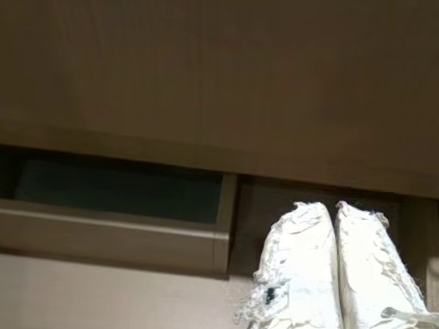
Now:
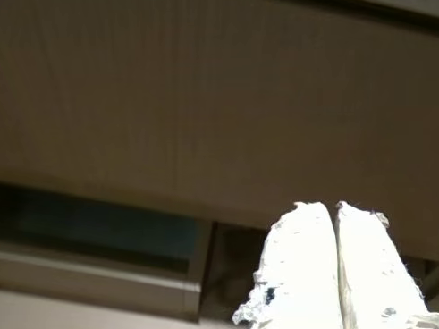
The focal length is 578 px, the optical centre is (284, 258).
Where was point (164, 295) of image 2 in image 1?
[195, 254]
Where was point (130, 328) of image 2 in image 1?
[166, 288]
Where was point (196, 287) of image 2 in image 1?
[225, 237]
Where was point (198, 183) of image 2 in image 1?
[224, 128]
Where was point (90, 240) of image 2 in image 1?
[124, 212]
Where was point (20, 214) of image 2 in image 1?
[59, 192]
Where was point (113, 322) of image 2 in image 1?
[150, 283]
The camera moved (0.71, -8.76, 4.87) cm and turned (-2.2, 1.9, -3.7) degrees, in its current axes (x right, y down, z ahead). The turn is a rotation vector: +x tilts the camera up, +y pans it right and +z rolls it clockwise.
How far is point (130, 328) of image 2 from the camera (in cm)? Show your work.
Same point in image 1: (166, 288)
Lens distortion: small
With the camera's turn undone = (166, 288) rotated by (2.2, -1.9, 3.7) degrees = (145, 258)
Disparity in y = 258 - 328 = -70 px
Pixels from centre = 258 - 258 = 0 px
Depth = (focal length × move down - pixels from centre × move ahead) / disparity = (578 × (-8.76) - 0 × 4.87) / (-70) = (-5063.28 - 0) / (-70) = -5063.28 / (-70) = 72.3 cm
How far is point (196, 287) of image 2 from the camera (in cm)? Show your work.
Same point in image 1: (225, 237)
Lens distortion: small
With the camera's turn undone = (225, 237) rotated by (2.2, -1.9, 3.7) degrees = (208, 210)
Disparity in y = 210 - 287 = -77 px
Pixels from centre = 210 - 258 = -48 px
Depth = (focal length × move down - pixels from centre × move ahead) / disparity = (578 × (-8.76) - (-48) × 4.87) / (-77) = (-5063.28 - (-233.76)) / (-77) = -4829.52 / (-77) = 62.7 cm
